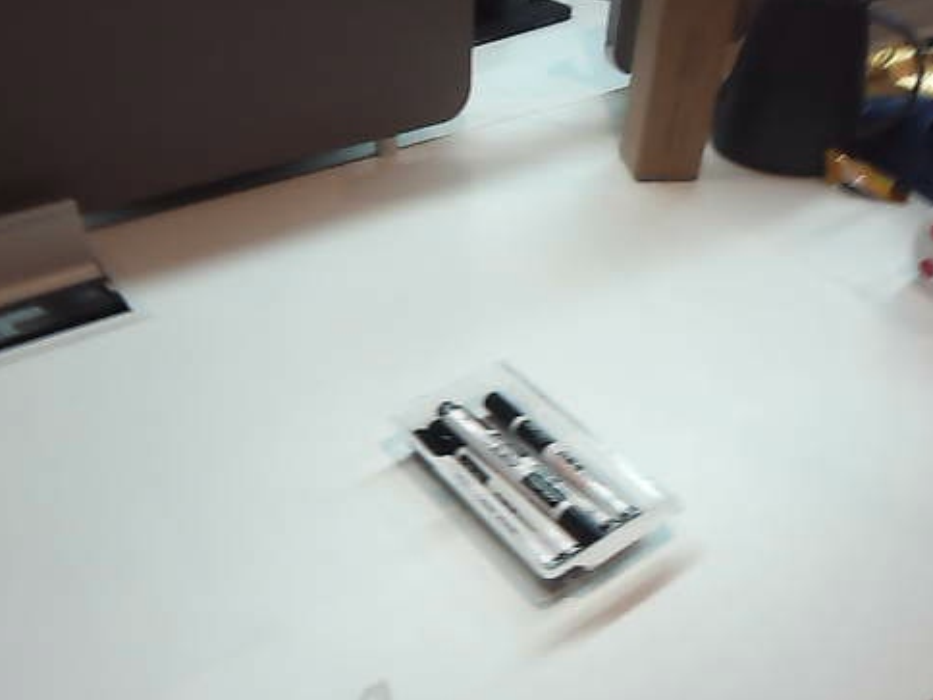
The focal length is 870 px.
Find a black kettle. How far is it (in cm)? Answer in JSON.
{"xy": [791, 97], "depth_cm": 86.1}
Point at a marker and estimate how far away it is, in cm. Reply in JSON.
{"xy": [504, 409], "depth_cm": 59.5}
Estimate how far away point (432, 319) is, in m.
0.699
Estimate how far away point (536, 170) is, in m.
0.896
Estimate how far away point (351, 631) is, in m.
0.476
